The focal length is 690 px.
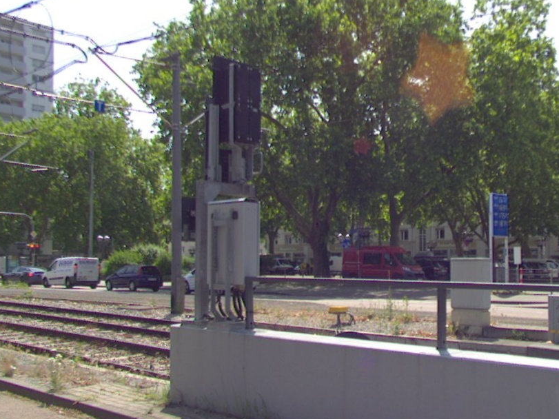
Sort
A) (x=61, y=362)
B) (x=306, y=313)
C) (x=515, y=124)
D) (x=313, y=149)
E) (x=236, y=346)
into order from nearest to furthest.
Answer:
(x=61, y=362)
(x=236, y=346)
(x=306, y=313)
(x=313, y=149)
(x=515, y=124)

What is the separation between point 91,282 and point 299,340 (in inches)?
1234

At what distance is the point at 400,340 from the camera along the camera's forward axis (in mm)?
13300

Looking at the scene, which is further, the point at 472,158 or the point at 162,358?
the point at 472,158

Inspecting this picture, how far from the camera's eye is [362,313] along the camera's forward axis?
618 inches

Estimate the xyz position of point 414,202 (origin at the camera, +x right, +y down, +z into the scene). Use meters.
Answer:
(9.39, -0.48, 46.92)

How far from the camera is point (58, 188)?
245 feet

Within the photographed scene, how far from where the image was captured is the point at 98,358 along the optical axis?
12.6 metres

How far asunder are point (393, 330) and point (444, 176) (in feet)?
120

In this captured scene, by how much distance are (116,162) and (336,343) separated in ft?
225

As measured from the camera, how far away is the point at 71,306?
26.4 m

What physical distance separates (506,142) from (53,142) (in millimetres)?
46922

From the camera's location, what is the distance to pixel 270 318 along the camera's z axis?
57.4ft

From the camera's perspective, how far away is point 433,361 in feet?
38.4

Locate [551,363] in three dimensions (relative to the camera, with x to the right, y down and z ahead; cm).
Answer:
(454, 249, 1094)

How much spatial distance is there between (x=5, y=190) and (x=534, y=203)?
5085 cm

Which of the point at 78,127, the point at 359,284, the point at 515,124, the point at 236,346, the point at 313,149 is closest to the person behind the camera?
the point at 359,284

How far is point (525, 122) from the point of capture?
44.6 m

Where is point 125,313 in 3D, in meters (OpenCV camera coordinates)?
(-4.73, 3.17, 21.97)

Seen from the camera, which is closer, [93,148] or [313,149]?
[313,149]

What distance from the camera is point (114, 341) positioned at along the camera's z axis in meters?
15.1

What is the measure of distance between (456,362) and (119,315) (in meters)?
13.0

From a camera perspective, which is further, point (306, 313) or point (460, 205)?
point (460, 205)
